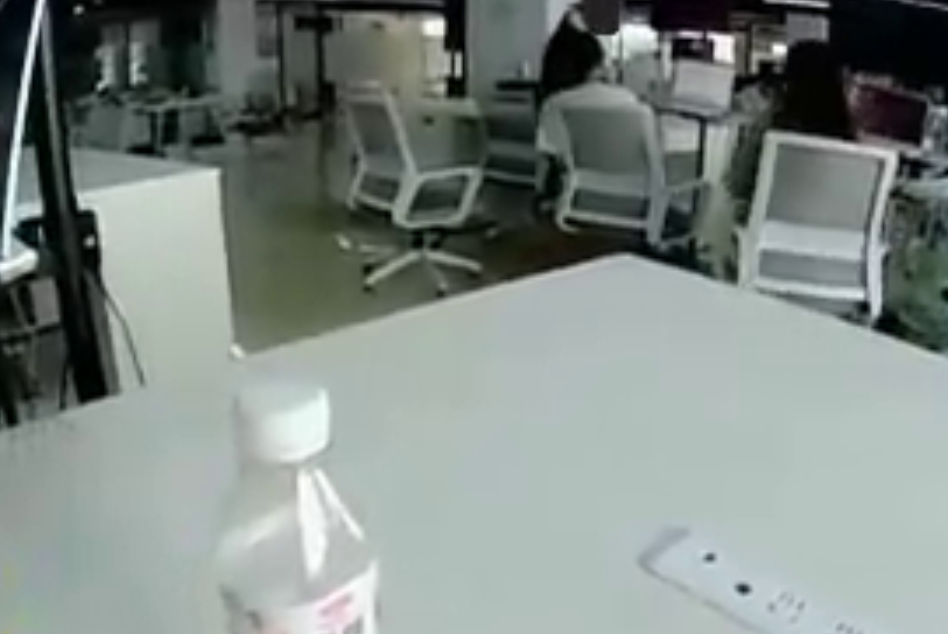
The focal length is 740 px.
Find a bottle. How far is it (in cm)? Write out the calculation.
Position in the image: (295, 569)
Opposite edges: (218, 572), (375, 564)
Apparent span = sqrt((375 - 218)**2 + (572 - 564)**2) = 157 px
Physical span ~ 5.7 cm
Depth = focal length * physical span / apparent span = 740 * 5.7 / 157 = 26.9 cm
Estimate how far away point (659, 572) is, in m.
0.41
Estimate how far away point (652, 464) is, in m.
0.53
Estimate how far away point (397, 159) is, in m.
3.19
